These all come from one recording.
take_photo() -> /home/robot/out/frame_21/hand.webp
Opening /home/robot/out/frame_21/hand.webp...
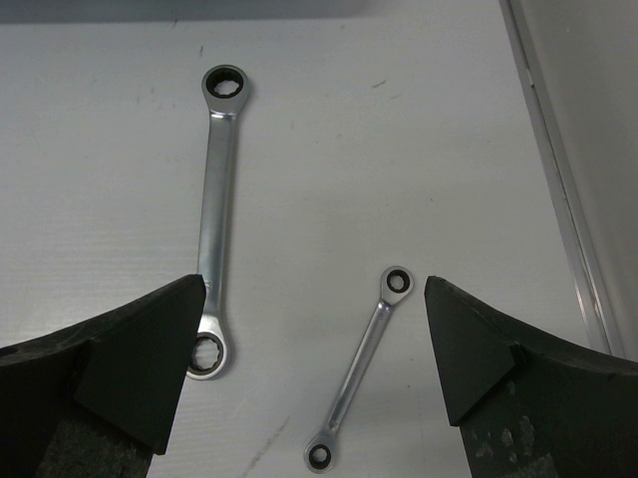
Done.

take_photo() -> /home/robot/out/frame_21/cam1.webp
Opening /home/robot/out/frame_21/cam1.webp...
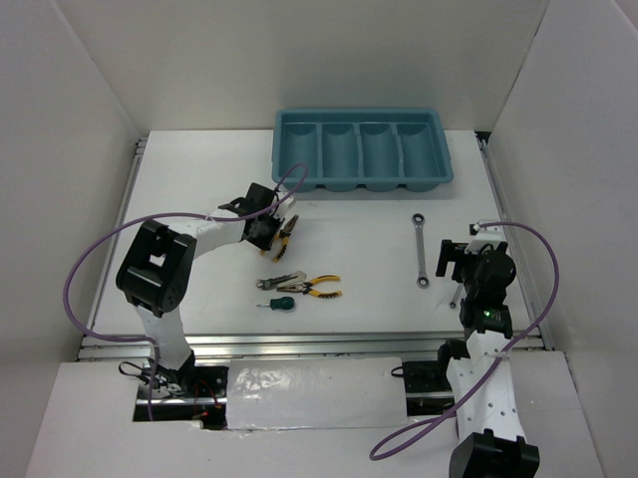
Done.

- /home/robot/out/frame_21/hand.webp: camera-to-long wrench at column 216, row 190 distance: 28 cm.
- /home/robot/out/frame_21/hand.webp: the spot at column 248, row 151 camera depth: 29 cm.
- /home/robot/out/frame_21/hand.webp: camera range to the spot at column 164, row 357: 11 cm.
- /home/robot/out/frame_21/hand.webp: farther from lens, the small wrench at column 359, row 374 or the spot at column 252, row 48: The spot at column 252, row 48.
